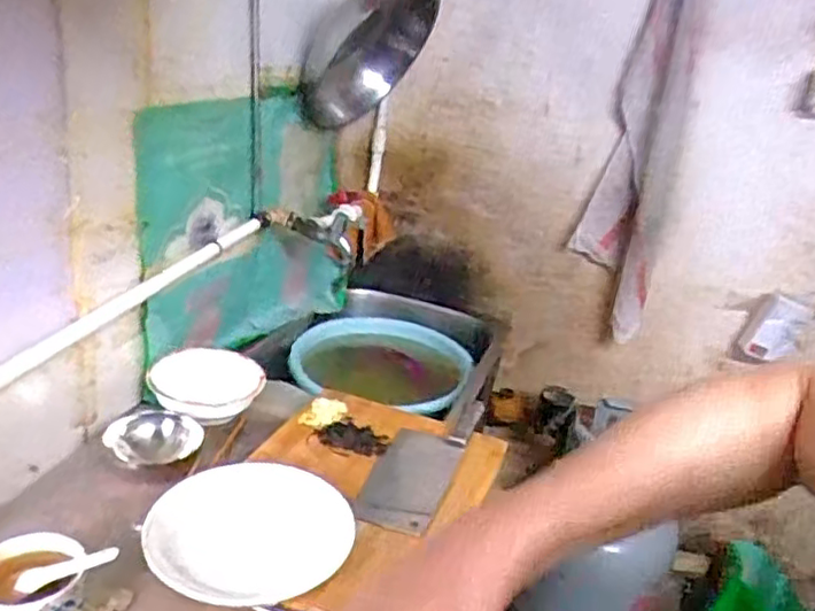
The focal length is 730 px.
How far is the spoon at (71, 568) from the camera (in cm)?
62.2
